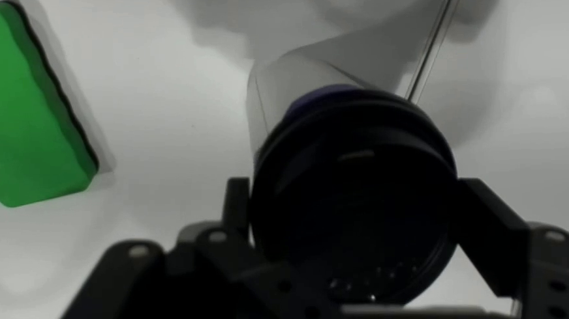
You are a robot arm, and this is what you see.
Question: For my depth test, please say which of the spot at pixel (98,207) and the spot at pixel (466,30) is the farther object.
A. the spot at pixel (98,207)
B. the spot at pixel (466,30)
Answer: A

Question: Along the viewing direction, how far away is the spot at pixel (87,178)?
A. 26 centimetres
B. 42 centimetres
C. 113 centimetres
D. 69 centimetres
Answer: A

Question: How far are the spot at pixel (166,110) and the spot at pixel (83,68) from each other?
A. 5 centimetres
B. 10 centimetres
C. 19 centimetres
Answer: A

Question: Tell me the distance from the viewpoint to the spot at pixel (551,79).
A. 26 centimetres
B. 13 centimetres
Answer: A

Question: Give me the depth of the spot at pixel (166,110).
A. 8 centimetres
B. 14 centimetres
C. 26 centimetres
Answer: C

Question: How far is it from the spot at pixel (551,79) over to the spot at pixel (404,35)?
A. 9 centimetres
B. 5 centimetres
Answer: A

Question: what's the real distance the spot at pixel (98,207) to the spot at pixel (466,30)
A. 23 centimetres
B. 34 centimetres
Answer: A

